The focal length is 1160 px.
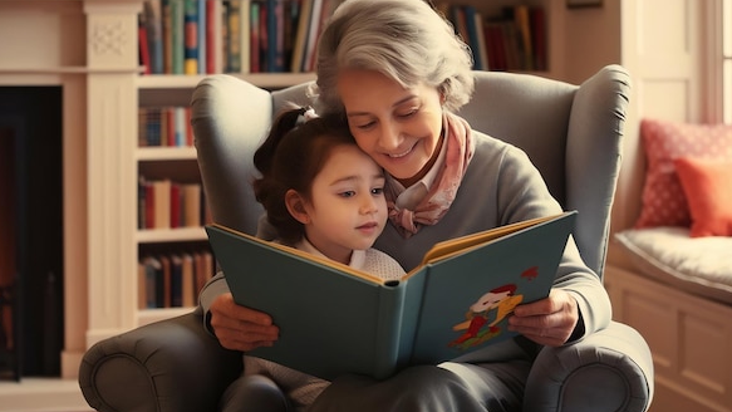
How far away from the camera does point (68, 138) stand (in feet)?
12.7

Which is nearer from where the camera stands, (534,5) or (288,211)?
(288,211)

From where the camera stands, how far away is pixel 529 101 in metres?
2.44

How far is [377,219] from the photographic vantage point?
1973mm

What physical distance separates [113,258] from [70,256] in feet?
0.49

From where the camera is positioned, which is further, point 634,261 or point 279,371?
point 634,261

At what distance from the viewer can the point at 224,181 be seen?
231 centimetres

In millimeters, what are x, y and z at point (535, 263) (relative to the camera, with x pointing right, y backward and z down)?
(248, -1690, 84)

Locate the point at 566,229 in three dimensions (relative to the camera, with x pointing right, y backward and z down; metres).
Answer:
(0.30, -1.70, 0.03)

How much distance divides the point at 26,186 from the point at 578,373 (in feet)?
8.50

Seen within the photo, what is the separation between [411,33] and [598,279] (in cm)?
56

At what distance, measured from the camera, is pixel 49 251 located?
395 cm

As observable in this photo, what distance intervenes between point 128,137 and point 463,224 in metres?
2.05

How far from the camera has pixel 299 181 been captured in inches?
78.6

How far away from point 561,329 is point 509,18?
270 cm

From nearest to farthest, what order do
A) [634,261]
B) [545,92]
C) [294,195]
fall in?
[294,195]
[545,92]
[634,261]

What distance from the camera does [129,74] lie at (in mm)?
3848

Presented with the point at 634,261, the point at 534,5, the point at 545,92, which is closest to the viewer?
the point at 545,92

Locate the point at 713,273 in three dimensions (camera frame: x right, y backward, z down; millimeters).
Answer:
(955, -3171, 184)

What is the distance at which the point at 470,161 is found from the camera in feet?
6.93

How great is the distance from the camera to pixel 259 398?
73.7 inches

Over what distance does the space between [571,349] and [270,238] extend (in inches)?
23.7
